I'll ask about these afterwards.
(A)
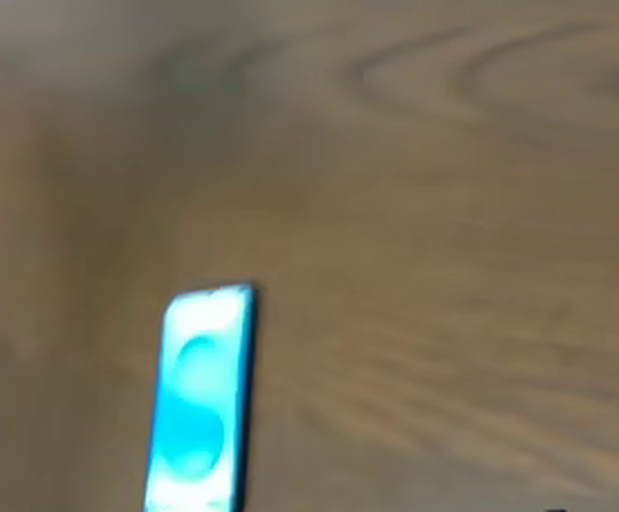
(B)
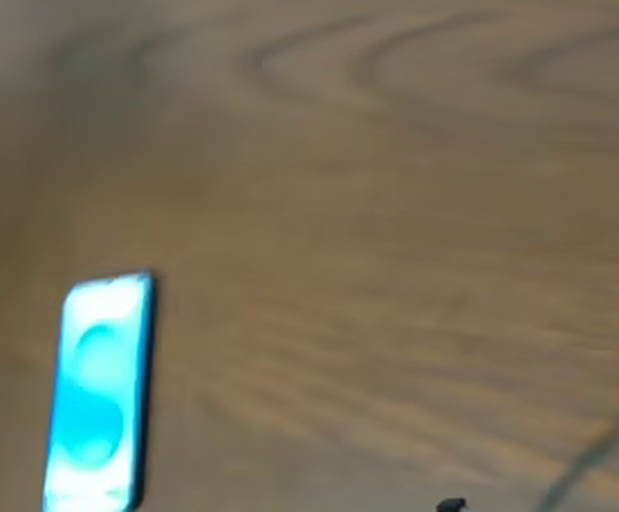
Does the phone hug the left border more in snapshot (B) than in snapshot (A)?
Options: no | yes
yes
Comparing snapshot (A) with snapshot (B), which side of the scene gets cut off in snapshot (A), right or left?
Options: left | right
right
